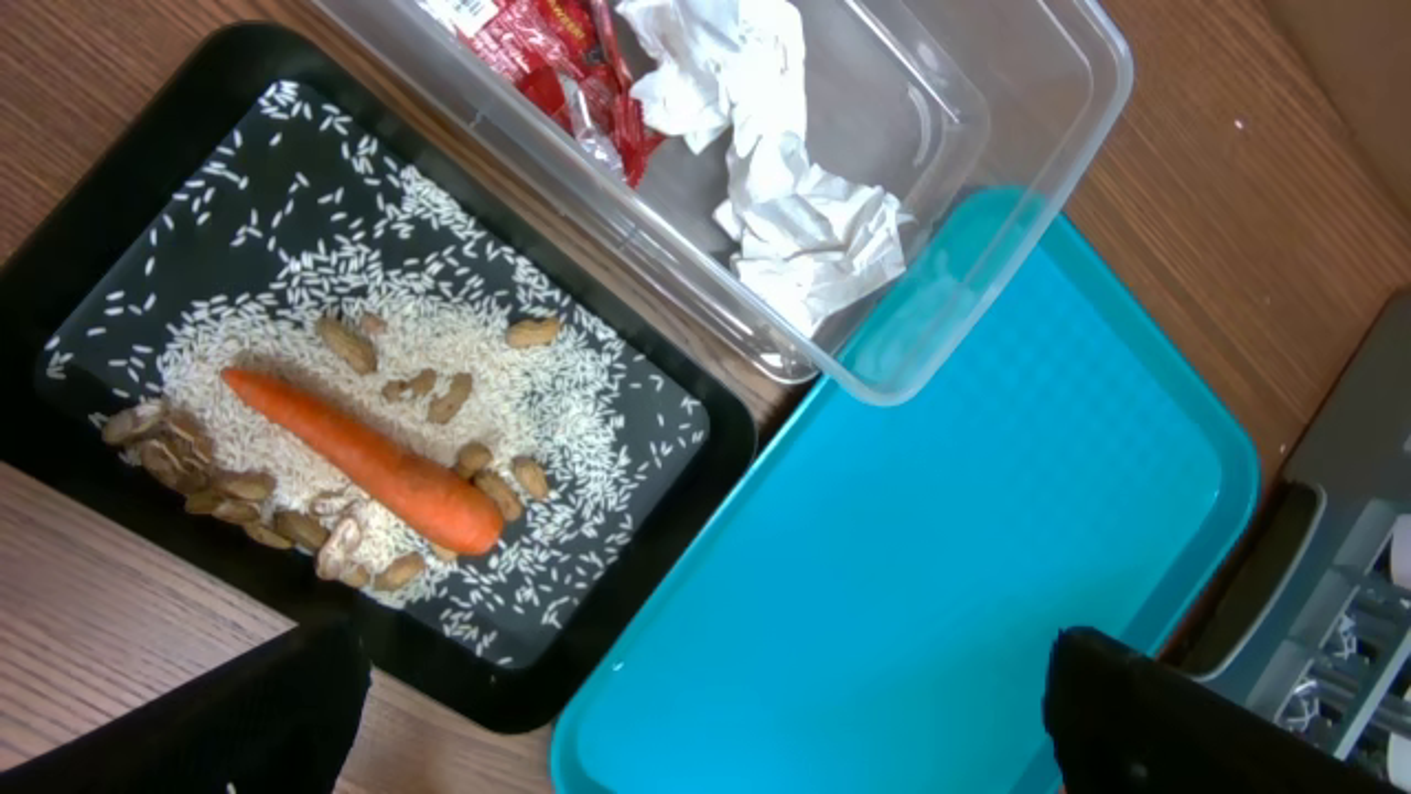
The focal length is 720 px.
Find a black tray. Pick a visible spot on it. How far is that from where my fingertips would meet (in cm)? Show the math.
Where the fingertips would meet: at (701, 652), depth ≈ 9.5 cm
Black tray: at (252, 56), depth ≈ 28.2 cm
Ahead = object depth - fingertip depth = 28.2 - 9.5 = 18.7 cm
Right of the fingertips ≈ -18.0 cm
Down from the fingertips ≈ -17.0 cm
Distance = √(ahead² + right² + down²) = √(18.7² + (-18.0)² + (-17.0)²) = 31.0 cm
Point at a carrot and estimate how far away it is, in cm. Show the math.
Pixel: (433, 499)
Edges: (255, 373), (493, 543)
Size in the image = √((493 - 255)² + (543 - 373)²) = 292 px
Real size ≈ 12.2 cm
Distance from the camera = focal length × real size / size in the image = 720 × 12.2 / 292 = 30.1 cm
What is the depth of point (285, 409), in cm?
29.5
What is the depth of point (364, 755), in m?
0.34
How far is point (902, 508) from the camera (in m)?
0.41
